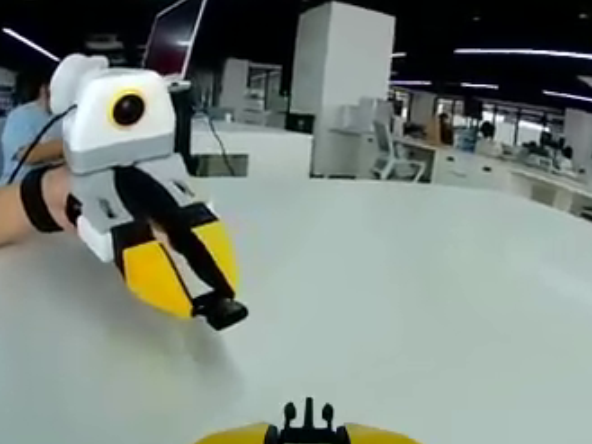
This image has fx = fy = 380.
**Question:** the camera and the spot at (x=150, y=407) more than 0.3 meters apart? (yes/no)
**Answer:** no

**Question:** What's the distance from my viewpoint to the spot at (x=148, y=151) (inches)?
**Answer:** 9.6 inches from the camera.

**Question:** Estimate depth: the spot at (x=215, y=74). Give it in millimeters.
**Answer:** I'd estimate 5529 millimeters.

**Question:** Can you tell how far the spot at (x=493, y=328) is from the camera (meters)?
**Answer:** It's roughly 0.243 meters from the lens.

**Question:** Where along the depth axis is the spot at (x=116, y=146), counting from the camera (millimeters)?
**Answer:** That's 226 millimeters.

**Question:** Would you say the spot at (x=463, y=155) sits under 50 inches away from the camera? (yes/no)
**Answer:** no

